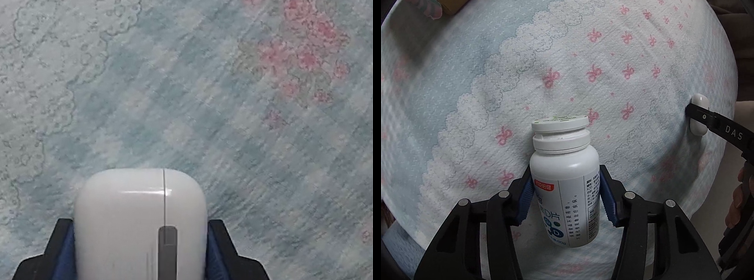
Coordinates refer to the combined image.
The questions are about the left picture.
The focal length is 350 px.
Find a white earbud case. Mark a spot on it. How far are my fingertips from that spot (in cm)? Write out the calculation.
Where the fingertips would meet: at (140, 237), depth ≈ 12.9 cm
White earbud case: at (139, 253), depth ≈ 10.1 cm
Ahead = object depth − fingertip depth = 10.1 − 12.9 = -2.8 cm
Right of the fingertips ≈ 0.0 cm
Down from the fingertips ≈ -0.3 cm
Distance = √(ahead² + right² + down²) = √((-2.8)² + 0.0² + (-0.3)²) = 2.8 cm
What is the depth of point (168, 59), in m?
0.12
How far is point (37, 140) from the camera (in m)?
0.12
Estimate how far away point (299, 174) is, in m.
0.12
